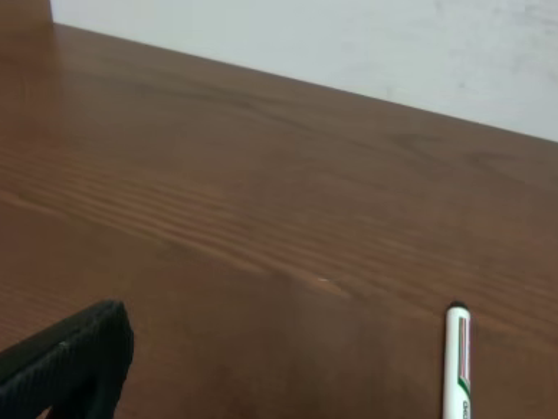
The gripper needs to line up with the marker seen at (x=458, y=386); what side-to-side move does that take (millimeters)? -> 65 to the right
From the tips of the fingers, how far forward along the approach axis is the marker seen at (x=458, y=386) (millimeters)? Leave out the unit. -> 109
